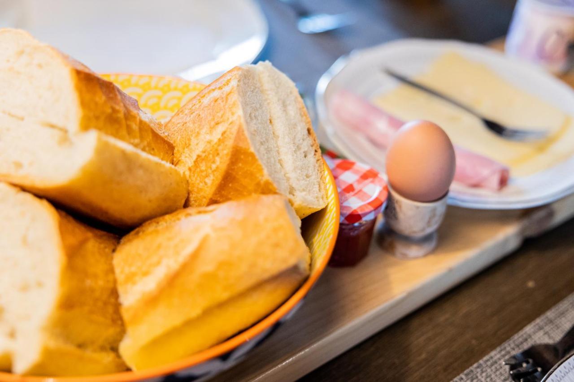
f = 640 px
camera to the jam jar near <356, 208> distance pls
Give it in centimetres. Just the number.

34.7

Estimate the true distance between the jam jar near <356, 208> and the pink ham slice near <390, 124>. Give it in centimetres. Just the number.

13.1

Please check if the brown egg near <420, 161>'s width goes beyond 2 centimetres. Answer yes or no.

Yes

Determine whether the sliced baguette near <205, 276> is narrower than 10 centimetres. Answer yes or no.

Yes

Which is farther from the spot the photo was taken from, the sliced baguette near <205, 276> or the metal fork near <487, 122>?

metal fork

